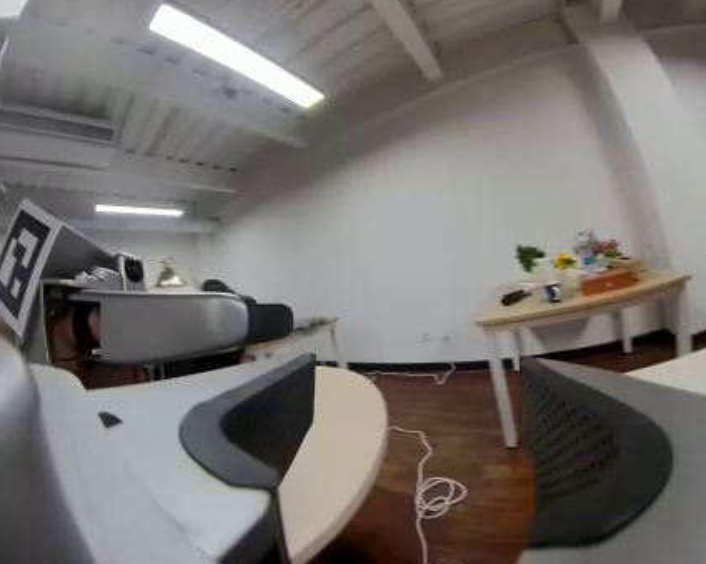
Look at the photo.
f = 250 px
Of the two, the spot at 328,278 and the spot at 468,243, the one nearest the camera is the spot at 468,243.
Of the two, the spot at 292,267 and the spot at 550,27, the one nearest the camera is the spot at 550,27.
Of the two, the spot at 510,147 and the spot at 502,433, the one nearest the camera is the spot at 502,433.
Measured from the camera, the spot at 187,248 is 4.81 m away.
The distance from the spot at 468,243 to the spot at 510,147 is 0.94 m.
